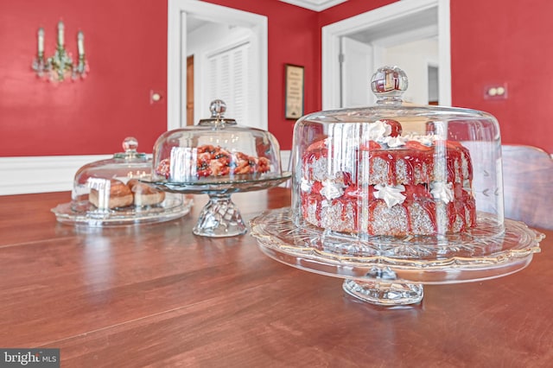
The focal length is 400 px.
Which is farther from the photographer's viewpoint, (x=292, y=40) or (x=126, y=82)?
(x=292, y=40)

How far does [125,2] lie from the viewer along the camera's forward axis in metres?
2.94

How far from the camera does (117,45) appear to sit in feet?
9.56

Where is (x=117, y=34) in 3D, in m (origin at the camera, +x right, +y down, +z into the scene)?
(-1.17, -1.11, 2.91)

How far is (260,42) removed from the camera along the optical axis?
12.1 ft

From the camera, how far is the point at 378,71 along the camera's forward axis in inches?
25.3

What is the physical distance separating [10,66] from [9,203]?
161 centimetres

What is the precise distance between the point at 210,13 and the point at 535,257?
322 centimetres

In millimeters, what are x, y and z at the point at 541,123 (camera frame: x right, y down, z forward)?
(1691, -383, 2523)

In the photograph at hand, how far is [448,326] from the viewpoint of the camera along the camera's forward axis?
0.42 meters

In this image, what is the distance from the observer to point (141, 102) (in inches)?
119

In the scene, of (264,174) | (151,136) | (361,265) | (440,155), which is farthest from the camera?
(151,136)

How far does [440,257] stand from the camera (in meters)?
0.42

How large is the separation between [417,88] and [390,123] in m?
5.35

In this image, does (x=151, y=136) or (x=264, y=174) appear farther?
(x=151, y=136)

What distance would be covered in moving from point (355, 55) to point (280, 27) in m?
0.84

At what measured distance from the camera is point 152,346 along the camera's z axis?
1.24 ft

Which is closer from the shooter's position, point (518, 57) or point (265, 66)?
point (518, 57)

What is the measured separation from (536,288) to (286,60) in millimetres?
3590

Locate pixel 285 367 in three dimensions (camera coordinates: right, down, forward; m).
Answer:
(0.01, 0.16, 0.34)

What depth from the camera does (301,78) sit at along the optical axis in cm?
396

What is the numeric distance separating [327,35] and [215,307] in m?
3.90

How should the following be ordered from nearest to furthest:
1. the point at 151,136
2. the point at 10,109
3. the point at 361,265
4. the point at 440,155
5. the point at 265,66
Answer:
the point at 361,265 → the point at 440,155 → the point at 10,109 → the point at 151,136 → the point at 265,66
